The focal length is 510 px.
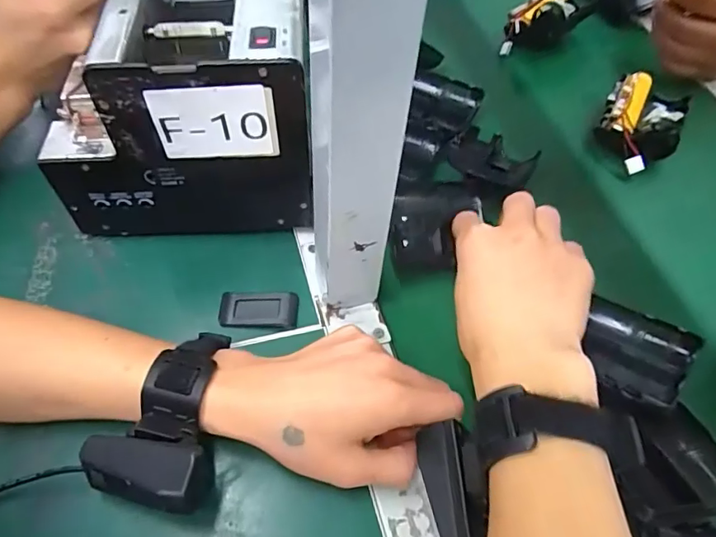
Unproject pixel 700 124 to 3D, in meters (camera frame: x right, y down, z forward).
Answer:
(0.304, -0.126, 0.482)

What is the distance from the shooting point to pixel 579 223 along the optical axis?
1.502ft

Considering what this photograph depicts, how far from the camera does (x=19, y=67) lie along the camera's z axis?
394mm

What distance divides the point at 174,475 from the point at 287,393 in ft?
0.238

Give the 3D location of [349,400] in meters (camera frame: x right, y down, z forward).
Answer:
(-0.005, 0.073, 0.272)

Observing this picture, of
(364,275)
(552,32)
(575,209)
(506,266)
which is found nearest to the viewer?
(506,266)

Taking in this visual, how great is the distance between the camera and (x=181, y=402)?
276 millimetres

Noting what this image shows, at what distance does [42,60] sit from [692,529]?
0.540m

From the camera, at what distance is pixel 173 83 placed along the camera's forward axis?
0.968 feet

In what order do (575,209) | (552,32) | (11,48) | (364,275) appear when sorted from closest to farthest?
(364,275)
(11,48)
(575,209)
(552,32)

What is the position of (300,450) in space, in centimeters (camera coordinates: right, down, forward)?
(-3.2, 10.3, 27.5)

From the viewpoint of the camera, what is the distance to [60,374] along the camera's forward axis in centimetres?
28.1

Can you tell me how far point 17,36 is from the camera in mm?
380

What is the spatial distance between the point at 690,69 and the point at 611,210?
196mm

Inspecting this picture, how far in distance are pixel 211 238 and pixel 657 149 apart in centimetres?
39.4

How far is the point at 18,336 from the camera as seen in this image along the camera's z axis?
0.940 ft

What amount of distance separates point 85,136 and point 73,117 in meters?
0.014

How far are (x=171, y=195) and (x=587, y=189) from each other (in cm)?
35.2

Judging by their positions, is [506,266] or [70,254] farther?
[70,254]

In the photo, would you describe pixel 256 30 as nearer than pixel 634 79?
Yes

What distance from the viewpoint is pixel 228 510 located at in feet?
0.939

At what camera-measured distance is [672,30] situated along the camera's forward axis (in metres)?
0.512

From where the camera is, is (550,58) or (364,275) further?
(550,58)
